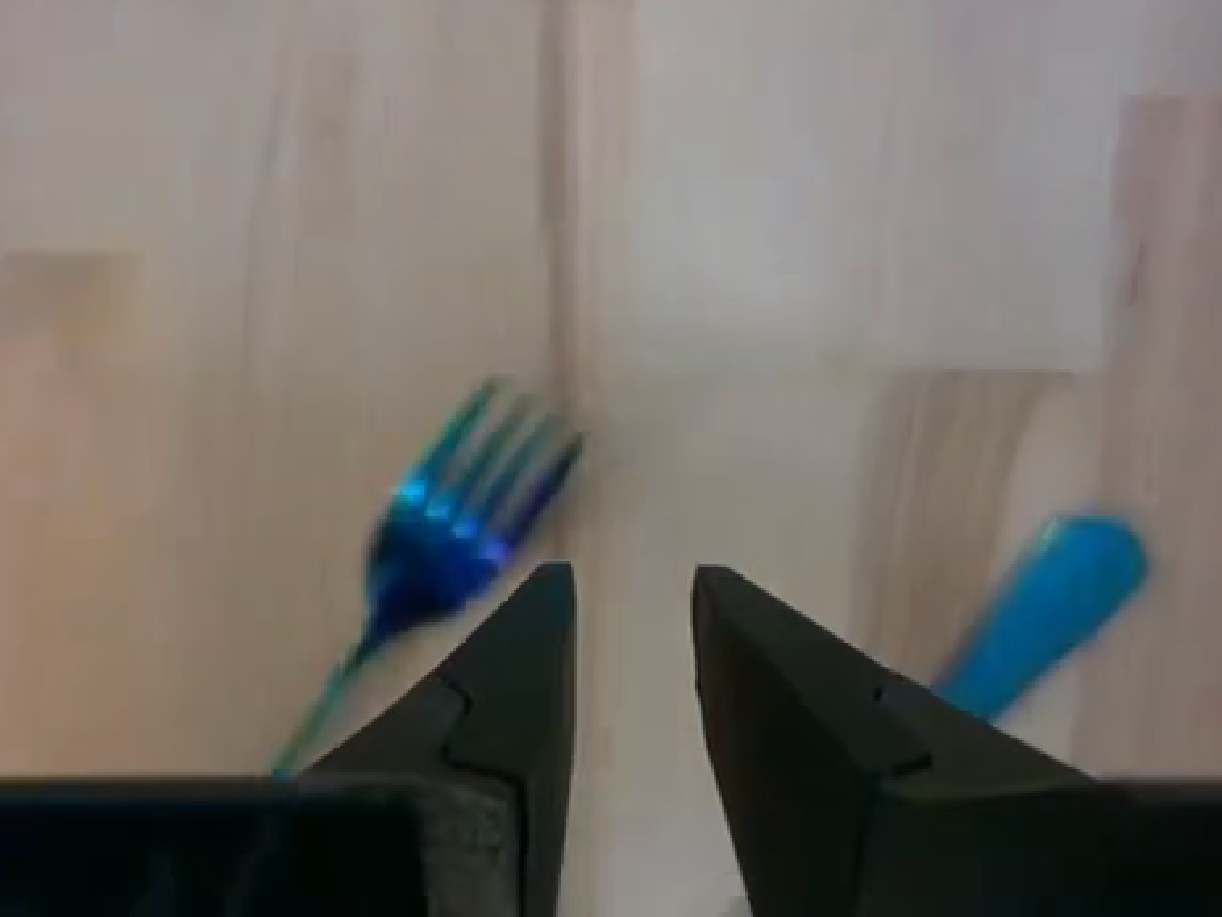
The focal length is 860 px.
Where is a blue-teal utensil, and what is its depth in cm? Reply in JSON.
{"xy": [1081, 573], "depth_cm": 15.9}
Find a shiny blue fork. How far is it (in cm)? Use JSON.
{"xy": [478, 494], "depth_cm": 15.9}
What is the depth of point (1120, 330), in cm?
15.5
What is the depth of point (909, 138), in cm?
15.2
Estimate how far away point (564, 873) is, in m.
0.167
